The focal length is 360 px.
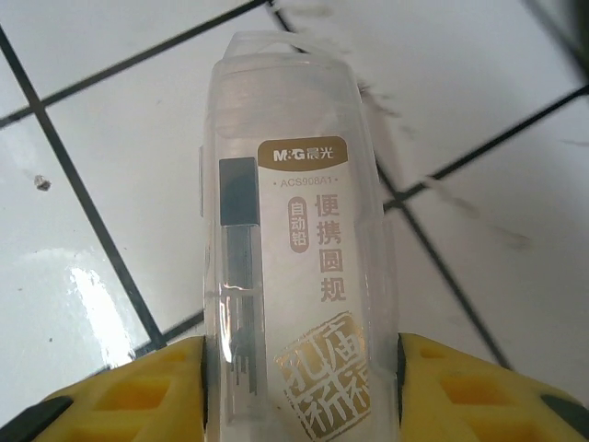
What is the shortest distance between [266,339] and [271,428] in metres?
0.020

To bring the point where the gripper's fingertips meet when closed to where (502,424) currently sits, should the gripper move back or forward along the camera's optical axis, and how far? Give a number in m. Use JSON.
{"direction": "back", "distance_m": 0.037}

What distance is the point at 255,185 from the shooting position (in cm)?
9.2

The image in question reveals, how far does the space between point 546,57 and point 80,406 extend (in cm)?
19.7

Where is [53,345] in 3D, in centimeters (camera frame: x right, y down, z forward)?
(-8.1, 4.1, 12.2)

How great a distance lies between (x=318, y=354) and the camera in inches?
3.39

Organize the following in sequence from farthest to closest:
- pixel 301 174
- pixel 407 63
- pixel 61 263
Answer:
1. pixel 407 63
2. pixel 61 263
3. pixel 301 174

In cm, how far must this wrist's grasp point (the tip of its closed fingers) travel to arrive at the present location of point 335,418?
1.7

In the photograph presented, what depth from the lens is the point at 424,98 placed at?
14.5 centimetres

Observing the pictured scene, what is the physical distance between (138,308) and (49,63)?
101 mm

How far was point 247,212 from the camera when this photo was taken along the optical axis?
3.57 inches

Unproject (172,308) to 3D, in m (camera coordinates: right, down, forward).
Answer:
(-0.042, 0.029, 0.126)

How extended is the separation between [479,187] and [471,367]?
0.289 ft

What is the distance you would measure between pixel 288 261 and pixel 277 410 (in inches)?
1.37

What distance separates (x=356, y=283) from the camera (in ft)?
0.334

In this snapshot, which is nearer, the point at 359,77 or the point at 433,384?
the point at 433,384

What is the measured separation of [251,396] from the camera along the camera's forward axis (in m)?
0.083

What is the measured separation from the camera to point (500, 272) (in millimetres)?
135

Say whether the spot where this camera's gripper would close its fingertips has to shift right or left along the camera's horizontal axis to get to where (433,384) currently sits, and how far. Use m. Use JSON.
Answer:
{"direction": "right", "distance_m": 0.024}

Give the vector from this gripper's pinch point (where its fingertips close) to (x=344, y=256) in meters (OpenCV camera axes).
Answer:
(0.012, -0.026, 0.009)

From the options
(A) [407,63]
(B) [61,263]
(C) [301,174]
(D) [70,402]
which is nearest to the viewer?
(D) [70,402]

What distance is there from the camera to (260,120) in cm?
9.9

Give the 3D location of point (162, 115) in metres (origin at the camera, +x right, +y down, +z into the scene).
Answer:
(-0.050, -0.042, 0.138)

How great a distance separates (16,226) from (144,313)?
0.056 meters

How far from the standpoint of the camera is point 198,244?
0.130m

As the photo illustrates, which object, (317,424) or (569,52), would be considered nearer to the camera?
(317,424)

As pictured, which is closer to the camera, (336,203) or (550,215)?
(336,203)
